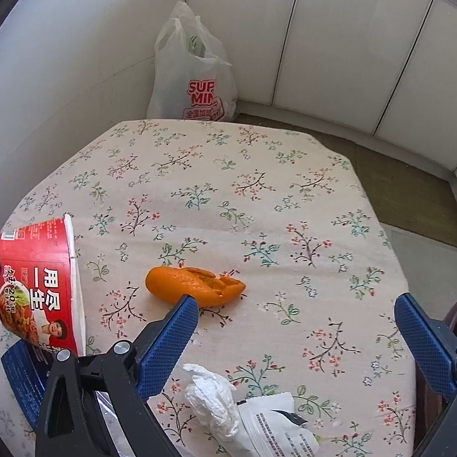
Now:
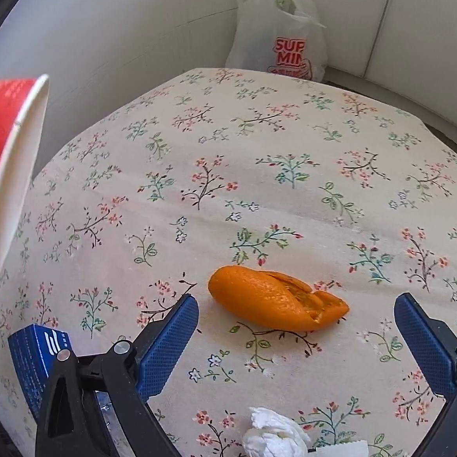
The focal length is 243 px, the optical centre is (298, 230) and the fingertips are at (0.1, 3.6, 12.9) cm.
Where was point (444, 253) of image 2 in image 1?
[327, 237]
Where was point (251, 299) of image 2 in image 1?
[173, 285]
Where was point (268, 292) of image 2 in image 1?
[184, 279]
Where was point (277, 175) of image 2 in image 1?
[186, 202]
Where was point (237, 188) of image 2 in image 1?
[159, 216]
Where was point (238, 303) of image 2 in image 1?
[165, 290]
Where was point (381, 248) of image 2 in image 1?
[268, 241]
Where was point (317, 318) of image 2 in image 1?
[221, 294]
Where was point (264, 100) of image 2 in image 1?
[176, 144]
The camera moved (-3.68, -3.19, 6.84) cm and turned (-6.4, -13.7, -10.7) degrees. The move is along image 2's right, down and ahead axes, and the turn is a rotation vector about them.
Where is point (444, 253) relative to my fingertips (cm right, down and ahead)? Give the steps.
In image 1: (327, 237)
Lens distortion: too large to triangulate
Depth by eye ≈ 19.8 cm
Right of the camera ≈ 13.8 cm
Down from the camera ≈ 2.2 cm
Offset = (right, down, depth) - fingertips = (13.8, 2.2, 19.8) - (0.1, 3.6, 12.9) = (13.7, -1.4, 6.9) cm
Would the fingertips close on that exact spot? no
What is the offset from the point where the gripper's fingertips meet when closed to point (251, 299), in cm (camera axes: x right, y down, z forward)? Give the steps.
In image 1: (173, 285)
Lens distortion: large, but it mostly cancels out here
Corrected for the turn = (173, 285) rotated by (6.4, 13.7, 10.7) degrees = (236, 237)
Disparity in y = 237 - 299 = -62 px
Pixels from centre = 237 - 230 = 7 px
Depth = (focal length · move down - pixels from centre · move ahead) / disparity = (243 · (-3.19) - 7 · 6.84) / (-62) = (-775.17 - 47.88) / (-62) = -823.05 / (-62) = 13.3 cm
Right of the camera ≈ -2.7 cm
Down from the camera ≈ 4.0 cm
Offset = (right, down, depth) - fingertips = (-2.7, 4.0, 13.3) - (0.1, 3.6, 12.9) = (-2.8, 0.4, 0.4) cm
Would the fingertips close on that exact spot? maybe
